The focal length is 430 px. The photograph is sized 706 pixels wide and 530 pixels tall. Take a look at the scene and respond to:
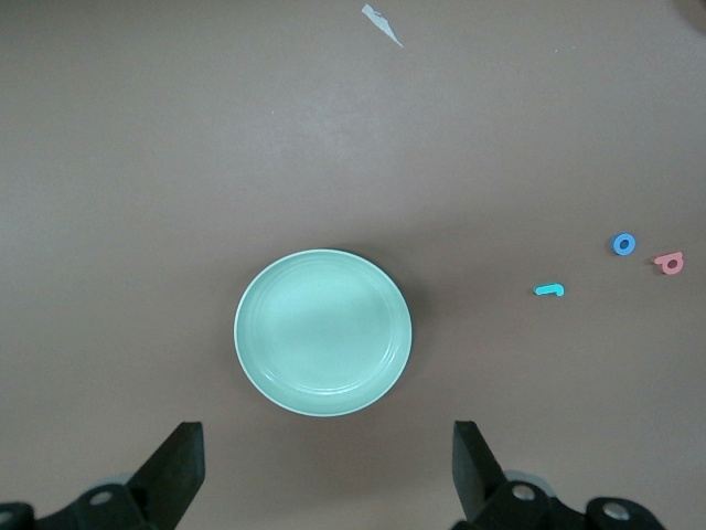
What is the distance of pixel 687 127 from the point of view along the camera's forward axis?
0.46m

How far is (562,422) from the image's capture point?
0.54 meters

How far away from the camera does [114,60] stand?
0.44m

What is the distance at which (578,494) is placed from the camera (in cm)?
55.9

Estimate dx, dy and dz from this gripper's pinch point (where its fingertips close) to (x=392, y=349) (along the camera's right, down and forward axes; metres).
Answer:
(0.052, 0.030, 0.333)

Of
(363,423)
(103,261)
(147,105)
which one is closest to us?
(147,105)

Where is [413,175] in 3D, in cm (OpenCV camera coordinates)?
(6.2, -10.4, 46.8)

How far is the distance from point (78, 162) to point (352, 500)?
0.52m

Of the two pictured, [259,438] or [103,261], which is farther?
[259,438]

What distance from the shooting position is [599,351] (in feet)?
1.70

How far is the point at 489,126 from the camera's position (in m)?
0.46

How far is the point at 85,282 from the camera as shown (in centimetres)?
48.5

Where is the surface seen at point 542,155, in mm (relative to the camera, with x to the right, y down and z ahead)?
(203, -125, 466)

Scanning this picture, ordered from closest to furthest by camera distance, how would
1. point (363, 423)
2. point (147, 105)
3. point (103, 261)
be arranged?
point (147, 105) → point (103, 261) → point (363, 423)

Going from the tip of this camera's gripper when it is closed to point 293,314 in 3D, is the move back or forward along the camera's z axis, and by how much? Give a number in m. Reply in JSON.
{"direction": "forward", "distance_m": 0.330}

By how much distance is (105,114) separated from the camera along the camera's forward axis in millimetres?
447

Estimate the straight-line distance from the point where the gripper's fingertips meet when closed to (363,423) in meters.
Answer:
0.39

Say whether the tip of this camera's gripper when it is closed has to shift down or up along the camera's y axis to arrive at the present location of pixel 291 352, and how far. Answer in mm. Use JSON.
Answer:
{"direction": "down", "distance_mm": 35}

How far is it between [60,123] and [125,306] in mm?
207

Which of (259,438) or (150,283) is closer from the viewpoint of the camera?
(150,283)

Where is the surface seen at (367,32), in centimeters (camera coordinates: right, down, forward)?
(1.2, -24.3, 43.6)

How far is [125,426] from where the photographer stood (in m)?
0.53

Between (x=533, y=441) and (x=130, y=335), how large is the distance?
512 mm

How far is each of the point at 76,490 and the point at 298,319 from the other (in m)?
0.37

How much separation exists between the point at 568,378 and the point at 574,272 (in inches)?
5.27

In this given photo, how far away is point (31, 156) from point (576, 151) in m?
0.59

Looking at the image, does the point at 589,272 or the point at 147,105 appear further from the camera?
the point at 589,272
